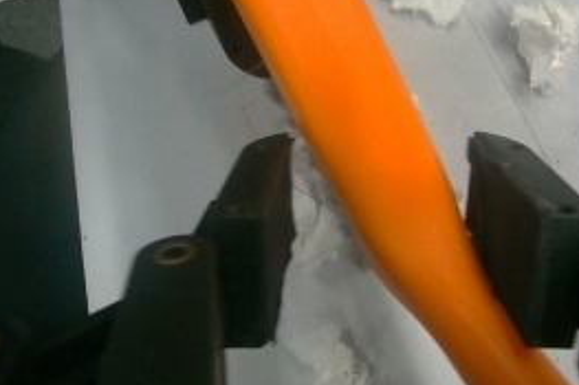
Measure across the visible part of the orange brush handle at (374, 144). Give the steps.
Physical span: about 2.0 cm
Opposite edges: (326, 171), (419, 121)
Span in the image = sqrt((419 - 326)^2 + (171 - 121)^2) = 106 px
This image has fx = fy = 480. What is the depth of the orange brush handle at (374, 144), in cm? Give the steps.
Distance from the camera = focal length * physical span / span in the image = 480 * 2.0 / 106 = 9.1 cm
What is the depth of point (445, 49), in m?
0.223
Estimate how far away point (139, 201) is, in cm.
21.4
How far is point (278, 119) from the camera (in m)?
0.221
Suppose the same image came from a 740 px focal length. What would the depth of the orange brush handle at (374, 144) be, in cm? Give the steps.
Distance from the camera = focal length * physical span / span in the image = 740 * 2.0 / 106 = 14.0 cm
